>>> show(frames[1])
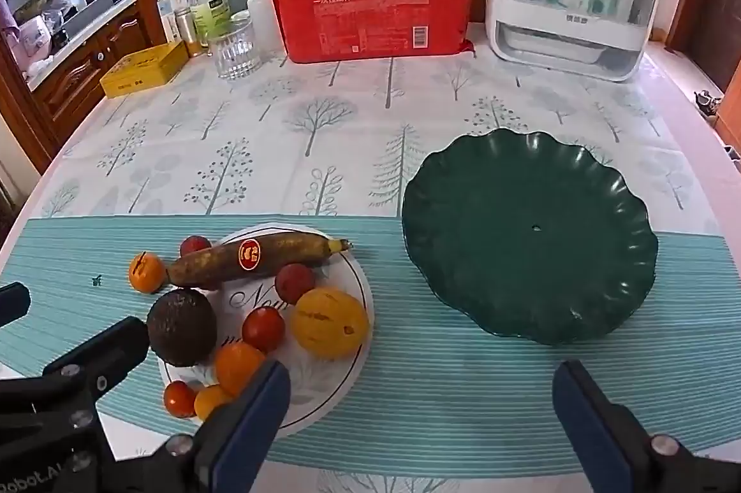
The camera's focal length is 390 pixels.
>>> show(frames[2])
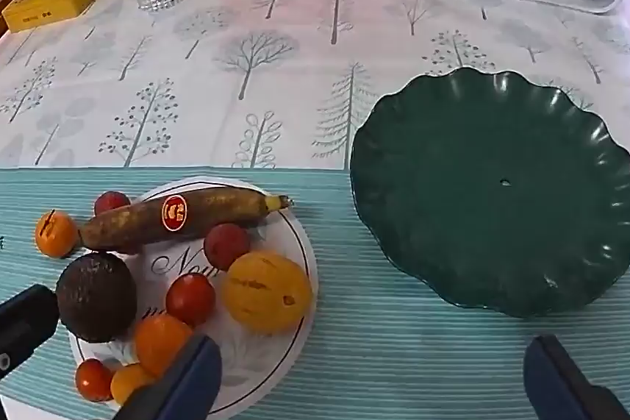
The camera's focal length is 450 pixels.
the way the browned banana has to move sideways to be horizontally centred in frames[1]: right.
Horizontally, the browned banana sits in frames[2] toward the left.
